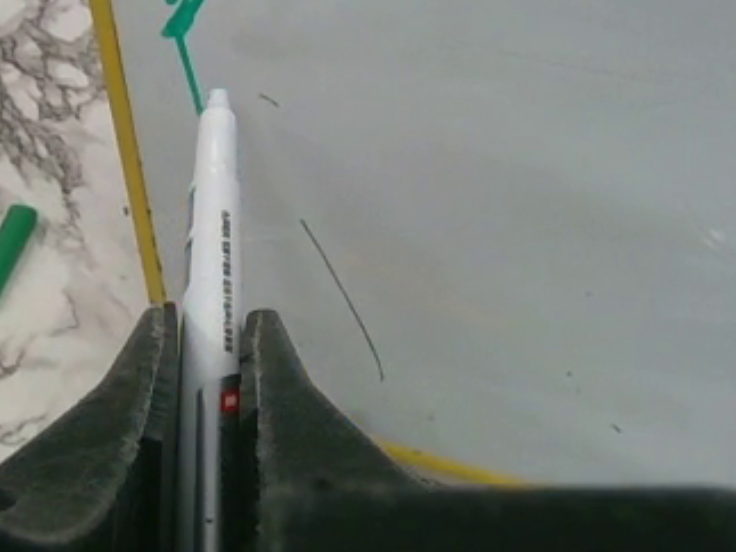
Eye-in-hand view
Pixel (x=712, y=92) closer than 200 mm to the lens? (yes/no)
Yes.
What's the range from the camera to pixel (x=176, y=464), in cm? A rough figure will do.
11 cm.
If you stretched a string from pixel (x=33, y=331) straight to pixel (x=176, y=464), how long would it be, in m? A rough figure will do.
0.24 m.
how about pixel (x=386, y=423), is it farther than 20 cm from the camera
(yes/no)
Yes.
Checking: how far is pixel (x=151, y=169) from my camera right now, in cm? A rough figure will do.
23 cm.
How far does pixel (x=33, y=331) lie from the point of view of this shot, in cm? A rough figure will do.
33 cm.
